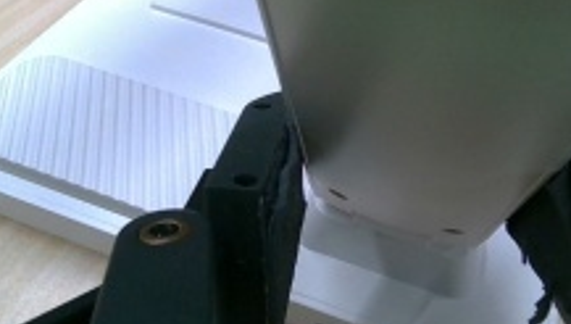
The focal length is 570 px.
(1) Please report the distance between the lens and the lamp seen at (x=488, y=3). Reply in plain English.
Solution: The lamp seen at (x=488, y=3) has a depth from the camera of 4.7 centimetres.
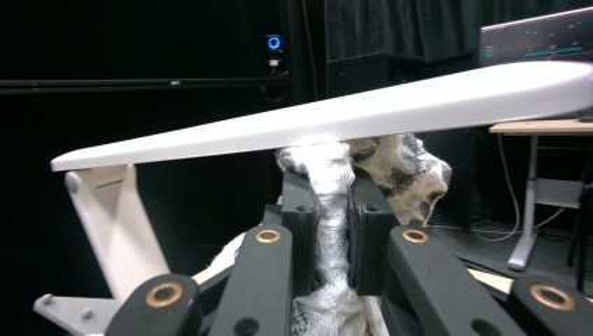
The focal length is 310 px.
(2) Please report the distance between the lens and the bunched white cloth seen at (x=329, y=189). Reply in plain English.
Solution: The bunched white cloth seen at (x=329, y=189) has a depth from the camera of 8.6 centimetres.
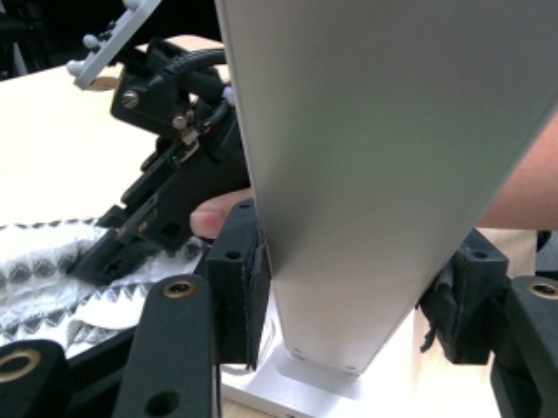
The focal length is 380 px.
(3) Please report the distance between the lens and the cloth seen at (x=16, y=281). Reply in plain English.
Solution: The cloth seen at (x=16, y=281) has a depth from the camera of 20.3 centimetres.
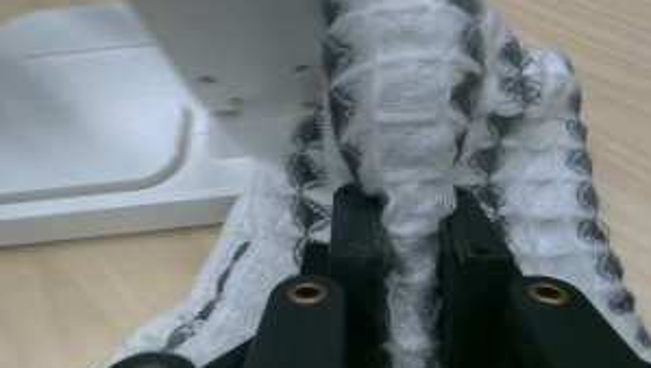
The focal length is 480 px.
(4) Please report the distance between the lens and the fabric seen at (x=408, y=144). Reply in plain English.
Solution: The fabric seen at (x=408, y=144) has a depth from the camera of 8.5 centimetres.
